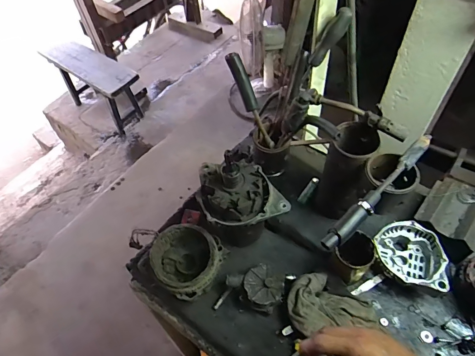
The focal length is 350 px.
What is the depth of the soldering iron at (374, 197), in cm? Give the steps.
Opposite edges: (431, 137), (325, 249)
Actual size across the line of sight ≈ 24.9 cm
Apparent size = sqrt((431 - 325)^2 + (249 - 137)^2) = 154 px
Depth = focal length * actual size / apparent size = 350 * 24.9 / 154 = 56.6 cm
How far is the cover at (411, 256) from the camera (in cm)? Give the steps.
Opposite edges: (372, 240), (449, 284)
Actual size across the line of sight ≈ 17.6 cm
Apparent size = sqrt((449 - 372)^2 + (284 - 240)^2) = 89 px
Depth = focal length * actual size / apparent size = 350 * 17.6 / 89 = 69.2 cm
